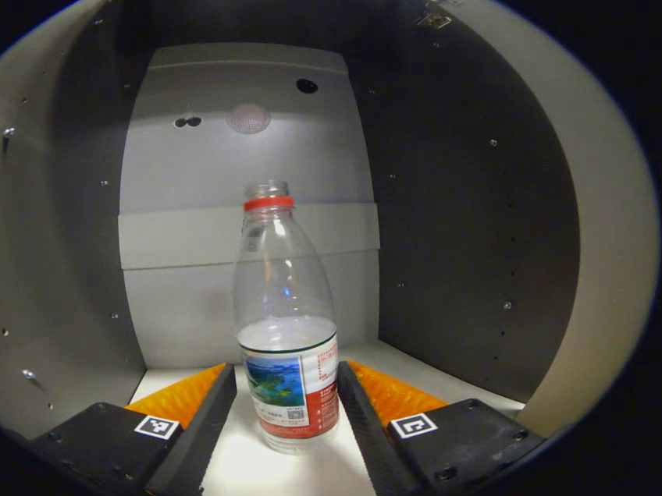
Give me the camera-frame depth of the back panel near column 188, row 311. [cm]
27.0
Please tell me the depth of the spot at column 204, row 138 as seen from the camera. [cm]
27.4
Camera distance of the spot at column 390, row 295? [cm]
35.9
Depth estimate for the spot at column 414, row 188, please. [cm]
29.2
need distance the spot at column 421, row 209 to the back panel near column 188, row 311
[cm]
32.4
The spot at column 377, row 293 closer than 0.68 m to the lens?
yes
